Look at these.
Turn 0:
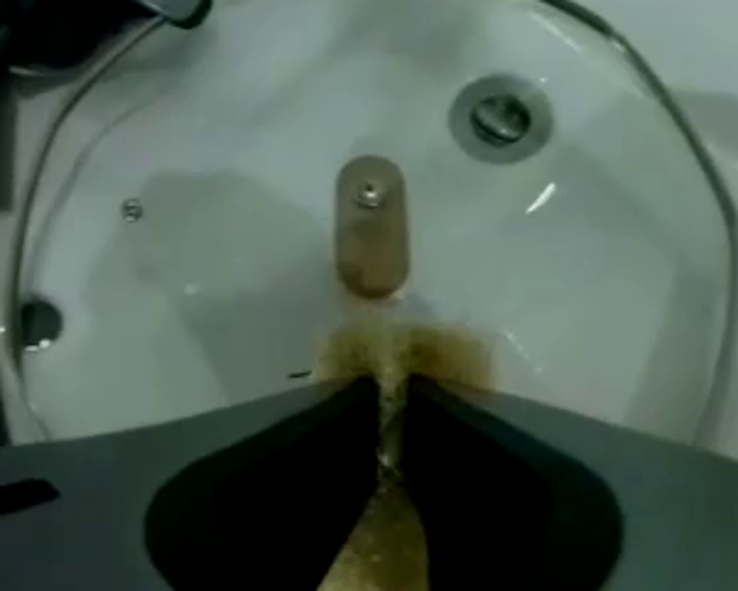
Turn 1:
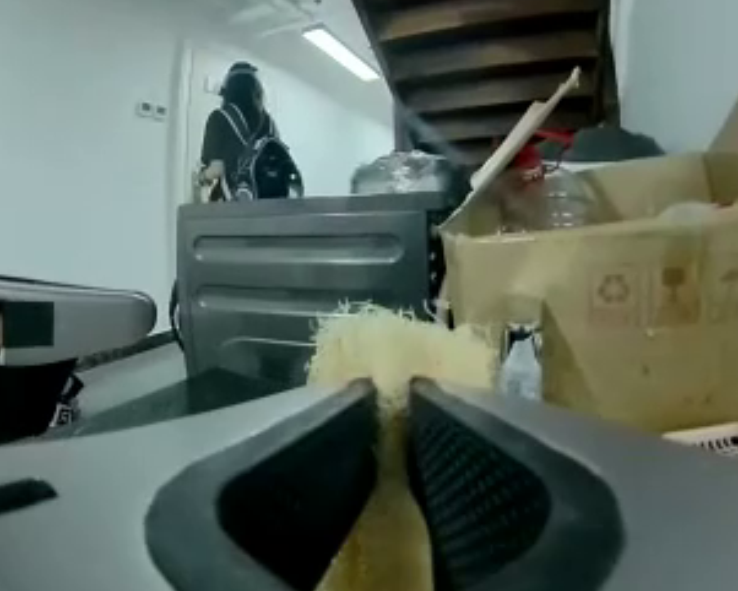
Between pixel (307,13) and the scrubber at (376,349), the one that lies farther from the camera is pixel (307,13).
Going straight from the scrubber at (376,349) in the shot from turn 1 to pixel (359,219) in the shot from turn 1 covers 478mm.
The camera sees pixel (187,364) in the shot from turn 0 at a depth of 190mm.
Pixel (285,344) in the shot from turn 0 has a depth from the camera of 188mm.
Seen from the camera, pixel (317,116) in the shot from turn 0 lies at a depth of 201mm.
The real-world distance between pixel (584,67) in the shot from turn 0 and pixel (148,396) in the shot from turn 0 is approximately 304mm.
